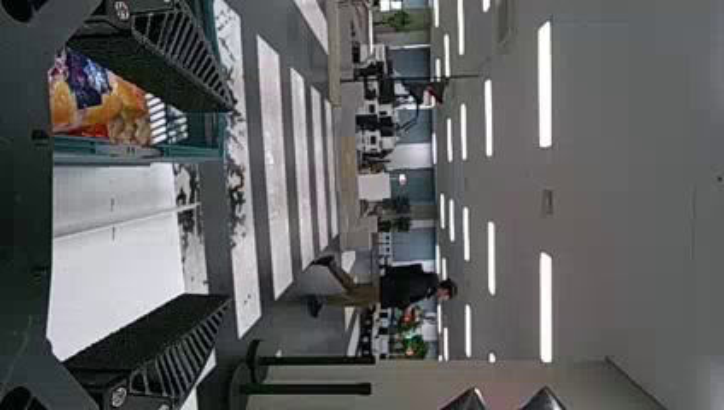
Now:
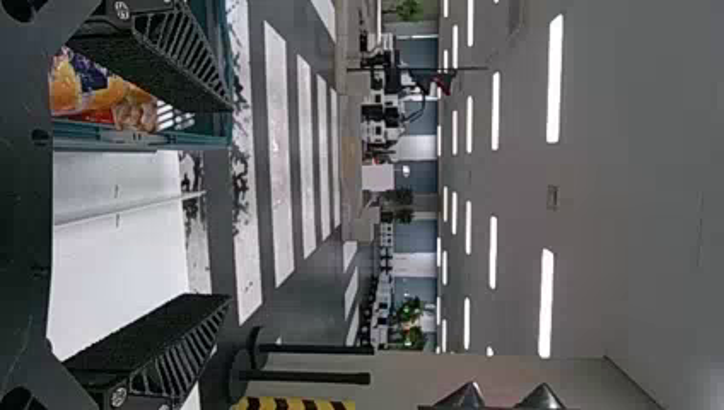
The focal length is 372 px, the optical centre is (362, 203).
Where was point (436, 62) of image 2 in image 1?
[428, 71]
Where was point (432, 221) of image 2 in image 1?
[430, 228]
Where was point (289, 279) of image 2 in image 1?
[288, 291]
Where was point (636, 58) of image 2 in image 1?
[622, 63]
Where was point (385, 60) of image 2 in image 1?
[378, 70]
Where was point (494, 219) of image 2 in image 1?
[491, 225]
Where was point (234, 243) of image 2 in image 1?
[232, 256]
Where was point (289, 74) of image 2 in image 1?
[283, 87]
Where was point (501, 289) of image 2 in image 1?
[500, 295]
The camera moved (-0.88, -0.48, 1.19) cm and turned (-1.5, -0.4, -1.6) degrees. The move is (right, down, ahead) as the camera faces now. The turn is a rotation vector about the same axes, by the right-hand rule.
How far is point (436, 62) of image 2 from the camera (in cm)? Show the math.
Match in image 1: (428, 71)
Lens distortion: small
With the camera's turn undone = (428, 71) rotated by (1.5, 0.4, 1.6) degrees = (435, 62)
Shift in x = 435 - 436 = -1 px, too small to triangulate
Depth by eye ~ 1288.6 cm
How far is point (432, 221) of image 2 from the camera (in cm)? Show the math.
Match in image 1: (430, 228)
Lens distortion: small
With the camera's turn undone = (430, 228) rotated by (1.5, 0.4, 1.6) degrees = (432, 220)
Shift in y = 220 - 221 = -1 px, too small to triangulate
Depth by eye ~ 1372.3 cm
